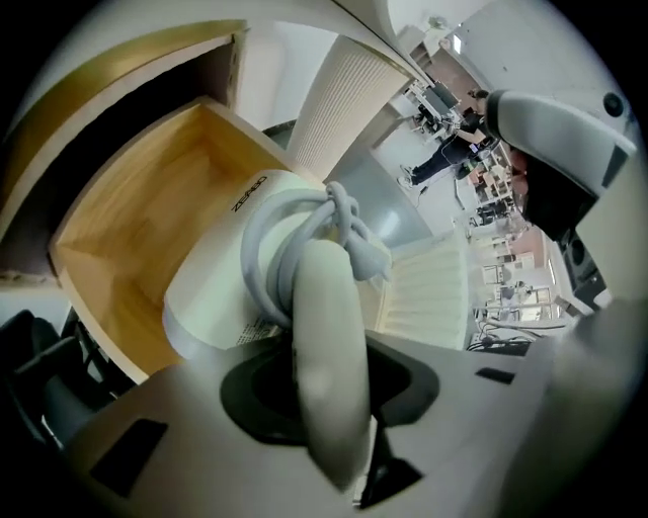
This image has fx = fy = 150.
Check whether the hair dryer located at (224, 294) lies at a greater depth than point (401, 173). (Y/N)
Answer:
N
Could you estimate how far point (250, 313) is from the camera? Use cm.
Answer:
8.6 cm
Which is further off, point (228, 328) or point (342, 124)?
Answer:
Point (342, 124)
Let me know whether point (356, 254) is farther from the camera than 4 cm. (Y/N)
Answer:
Y
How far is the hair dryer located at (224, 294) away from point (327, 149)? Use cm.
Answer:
70.9 cm
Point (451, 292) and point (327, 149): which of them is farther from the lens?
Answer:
Point (327, 149)
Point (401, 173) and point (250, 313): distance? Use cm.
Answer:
200.8 cm
